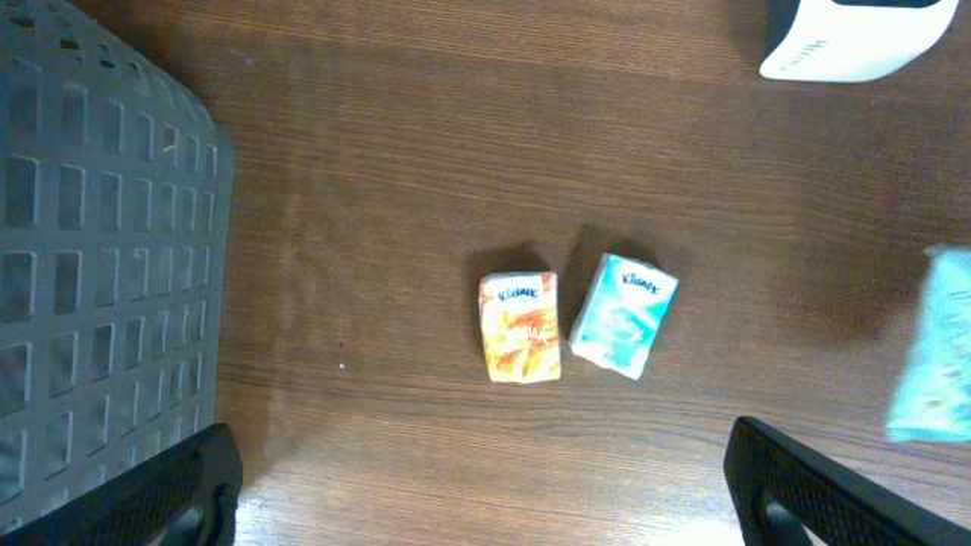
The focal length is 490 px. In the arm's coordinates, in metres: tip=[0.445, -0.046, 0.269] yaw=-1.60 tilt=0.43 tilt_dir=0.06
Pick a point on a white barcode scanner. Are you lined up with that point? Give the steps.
White barcode scanner: pixel (838, 40)
Going straight down, the gripper lands at: (498, 313)
Error right in the picture ≈ 0.209 m
Error up in the picture ≈ 0.177 m
Picture right, in the arm's axes = (cos(yaw), sin(yaw)) = (cos(-1.60), sin(-1.60)) = (-0.029, -1.000)
Picture up, in the arm's axes = (-sin(yaw), cos(yaw)) = (1.000, -0.029)
Move = error right * picture right + error up * picture up = 0.209 * (-0.029, -1.000) + 0.177 * (1.000, -0.029) = (0.171, -0.214) m
New position = tip + move = (0.445, -0.046) + (0.171, -0.214) = (0.616, -0.260) m
Distance to move = sqrt(0.171^2 + (-0.214)^2) = 0.274 m
Lined up (within 0.02 m)? 0.274 >= 0.02, so no
